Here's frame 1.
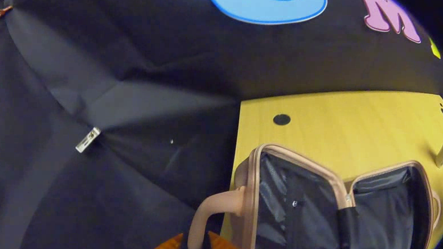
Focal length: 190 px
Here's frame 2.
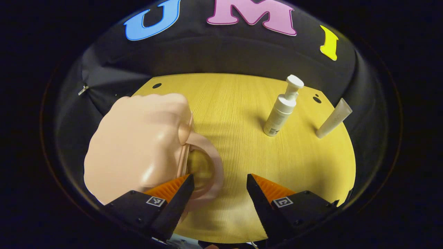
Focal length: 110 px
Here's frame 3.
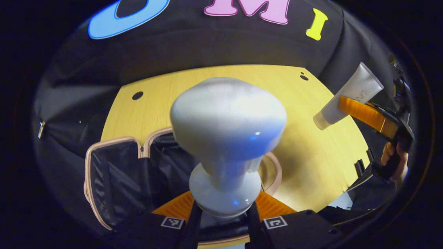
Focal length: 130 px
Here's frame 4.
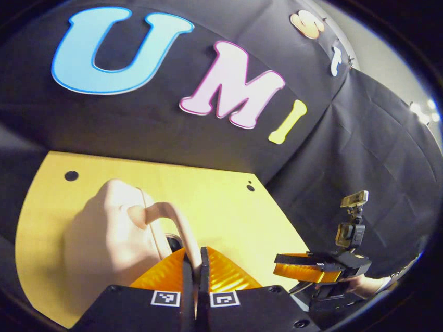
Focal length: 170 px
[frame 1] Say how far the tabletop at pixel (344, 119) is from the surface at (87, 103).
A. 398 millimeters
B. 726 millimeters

B.

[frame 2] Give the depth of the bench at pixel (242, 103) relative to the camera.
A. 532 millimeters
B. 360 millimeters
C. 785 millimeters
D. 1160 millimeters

B.

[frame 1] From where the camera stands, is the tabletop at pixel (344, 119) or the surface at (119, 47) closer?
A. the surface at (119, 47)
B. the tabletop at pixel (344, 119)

A.

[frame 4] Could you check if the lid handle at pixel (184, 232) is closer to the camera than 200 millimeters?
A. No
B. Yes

B.

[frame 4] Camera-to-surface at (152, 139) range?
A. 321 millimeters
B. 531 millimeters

B.

